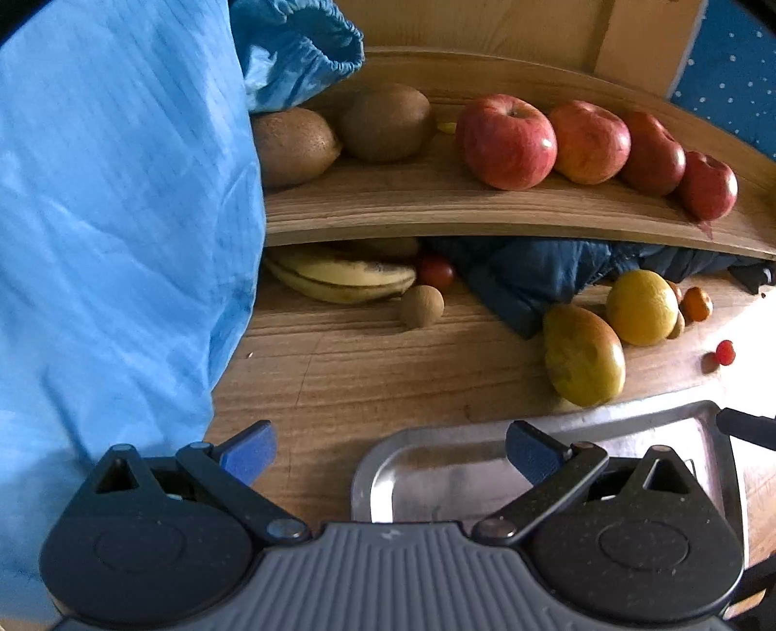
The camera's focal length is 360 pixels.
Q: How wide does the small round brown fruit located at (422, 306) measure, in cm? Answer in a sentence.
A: The real width of the small round brown fruit located at (422, 306) is roughly 2.9 centimeters.
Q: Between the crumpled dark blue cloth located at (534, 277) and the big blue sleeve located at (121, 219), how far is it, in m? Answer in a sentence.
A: A string stretched from the big blue sleeve located at (121, 219) to the crumpled dark blue cloth located at (534, 277) would measure 0.243 meters.
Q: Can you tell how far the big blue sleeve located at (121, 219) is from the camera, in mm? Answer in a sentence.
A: From where the picture was taken, the big blue sleeve located at (121, 219) is about 118 millimeters away.
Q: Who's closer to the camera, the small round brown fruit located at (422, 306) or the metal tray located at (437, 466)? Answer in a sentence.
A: Looking at the small round brown fruit located at (422, 306) and the metal tray located at (437, 466), what sits nearer the lens is the metal tray.
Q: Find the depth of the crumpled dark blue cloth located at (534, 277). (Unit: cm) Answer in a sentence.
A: From the viewpoint of this photo, the crumpled dark blue cloth located at (534, 277) is 22.8 centimeters away.
